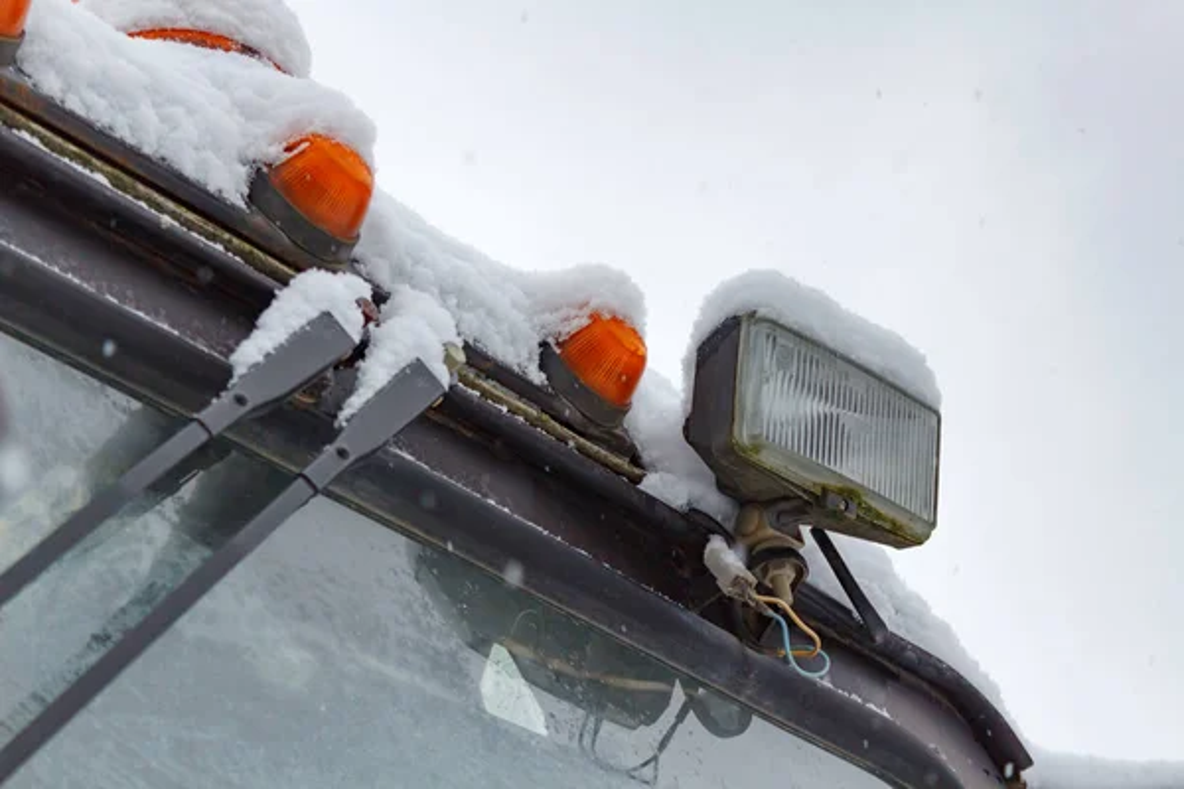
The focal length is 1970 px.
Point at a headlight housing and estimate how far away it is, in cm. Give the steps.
Location: (814, 432)
Edge pixels: (697, 361), (936, 507)
Size in pixels = sqrt((936 - 697)**2 + (507 - 361)**2) = 280 px
True size ~ 20.0 cm
Distance from the camera = focal length * true size / size in pixels = 1970 * 20.0 / 280 = 140.7 cm
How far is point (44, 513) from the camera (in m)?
1.14
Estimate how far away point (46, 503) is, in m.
1.14
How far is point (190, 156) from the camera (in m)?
1.28
